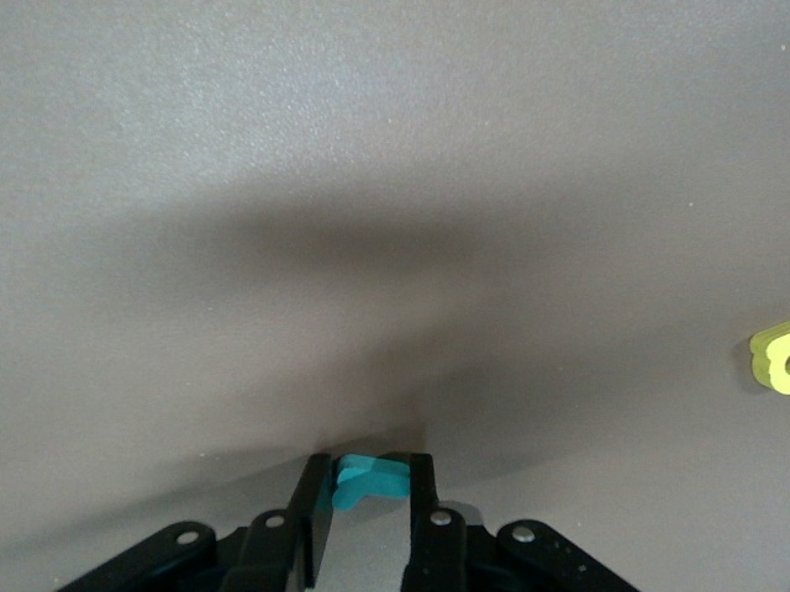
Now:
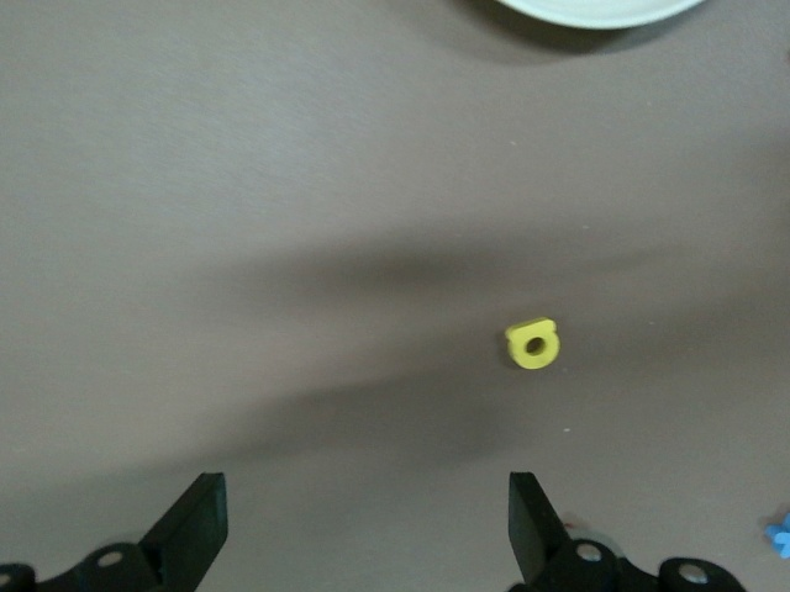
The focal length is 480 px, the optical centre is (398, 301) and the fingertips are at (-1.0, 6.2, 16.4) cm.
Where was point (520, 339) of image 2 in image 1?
[779, 352]
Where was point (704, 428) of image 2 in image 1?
out of view
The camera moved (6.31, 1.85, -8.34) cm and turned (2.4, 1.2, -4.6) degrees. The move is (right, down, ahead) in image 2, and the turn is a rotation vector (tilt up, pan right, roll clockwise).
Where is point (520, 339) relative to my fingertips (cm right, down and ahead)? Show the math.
In image 1: (779, 352)
Lens distortion: small
Without the rotation = (779, 352) rotated by (-2.4, -1.2, 4.6) degrees = (759, 401)
Shift in x = 759 - 520 = 239 px
Pixels from centre = 759 - 398 = 361 px
Depth = (focal length · move right - pixels from centre · move ahead) / shift = (480 · 6.31 - 361 · (-8.34)) / 239 = (3028.8 - (-3010.74)) / 239 = 6039.54 / 239 = 25.3 cm
Right of the camera = (x - centre x) · depth / focal length = (520 - 398) · 25.3 / 480 = 6.4 cm
Down from the camera = (y - centre y) · depth / focal length = (339 - 301) · 25.3 / 480 = 2.0 cm
From the fingertips = (right, down, depth) - fingertips = (6.4, 2.0, 25.3) - (-1.0, 6.2, 16.4) = (7.4, -4.2, 8.9) cm
Would closing now pinch that exact spot? no
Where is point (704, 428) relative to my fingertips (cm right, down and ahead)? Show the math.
In image 1: out of view, so can't triangulate
Estimated depth ≈ 28.6 cm
Right of the camera ≈ 18.4 cm
Down from the camera ≈ 7.7 cm
From the fingertips = (right, down, depth) - fingertips = (18.4, 7.7, 28.6) - (-1.0, 6.2, 16.4) = (19.4, 1.5, 12.2) cm
Would closing now pinch that exact spot? no
